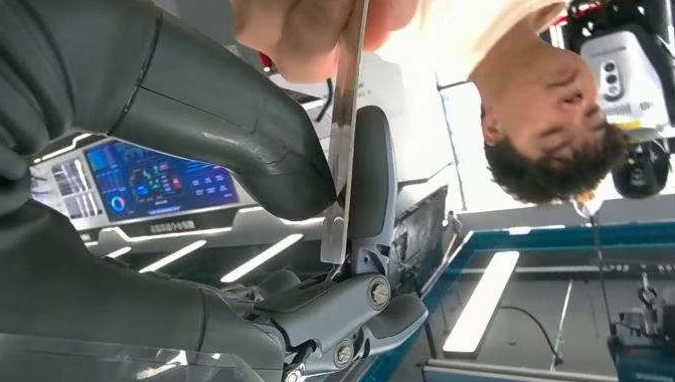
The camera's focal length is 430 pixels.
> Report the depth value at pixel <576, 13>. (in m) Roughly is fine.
1.64 m
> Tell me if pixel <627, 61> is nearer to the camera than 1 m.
nope
